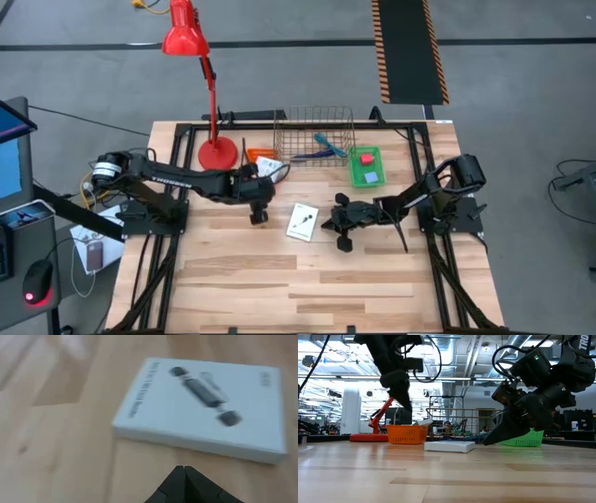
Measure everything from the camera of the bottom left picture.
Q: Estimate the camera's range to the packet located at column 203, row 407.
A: 13.3 cm
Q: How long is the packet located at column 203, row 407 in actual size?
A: 11.5 cm
